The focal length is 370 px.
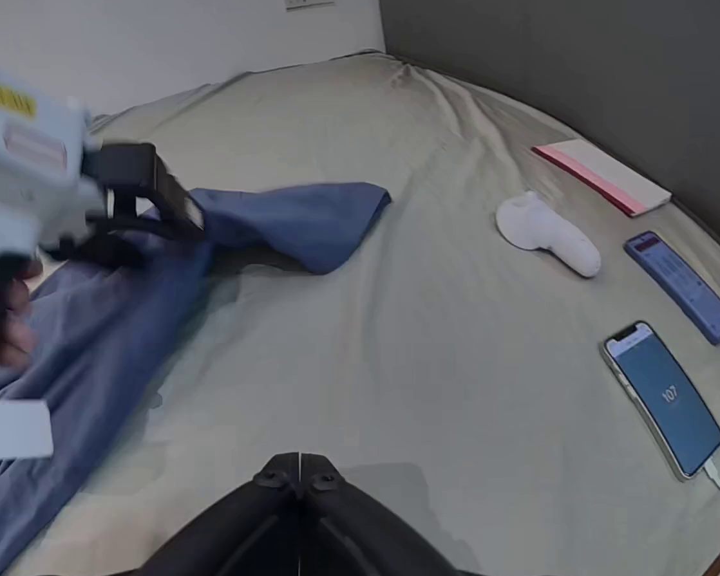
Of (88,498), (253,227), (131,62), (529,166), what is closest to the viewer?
(88,498)

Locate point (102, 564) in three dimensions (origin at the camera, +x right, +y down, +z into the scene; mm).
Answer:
(-167, 191, 157)

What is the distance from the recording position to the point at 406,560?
2.33 inches

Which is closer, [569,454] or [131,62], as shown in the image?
[569,454]

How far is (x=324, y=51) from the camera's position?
3.834 ft

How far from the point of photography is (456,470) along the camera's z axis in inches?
8.70

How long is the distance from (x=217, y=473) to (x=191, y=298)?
0.163 meters

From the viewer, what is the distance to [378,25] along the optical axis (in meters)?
1.157

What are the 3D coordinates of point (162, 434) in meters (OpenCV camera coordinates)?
(-0.147, 0.112, 0.236)

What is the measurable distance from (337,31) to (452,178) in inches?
40.45

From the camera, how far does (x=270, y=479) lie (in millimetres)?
88

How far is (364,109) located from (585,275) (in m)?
0.554

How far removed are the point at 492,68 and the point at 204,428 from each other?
909 millimetres

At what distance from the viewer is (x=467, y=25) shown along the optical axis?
745mm

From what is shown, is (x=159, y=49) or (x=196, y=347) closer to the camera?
(x=196, y=347)

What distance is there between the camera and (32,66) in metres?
0.745

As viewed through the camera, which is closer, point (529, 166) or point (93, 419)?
point (93, 419)

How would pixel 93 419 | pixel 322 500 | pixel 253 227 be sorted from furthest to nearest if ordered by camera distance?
pixel 253 227 > pixel 93 419 > pixel 322 500

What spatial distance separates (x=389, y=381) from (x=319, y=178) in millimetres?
326

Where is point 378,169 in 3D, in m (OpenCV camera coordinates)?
(0.029, -0.168, 0.509)

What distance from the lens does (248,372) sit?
0.910 feet

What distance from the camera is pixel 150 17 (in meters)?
0.852

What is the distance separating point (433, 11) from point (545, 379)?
1.010m
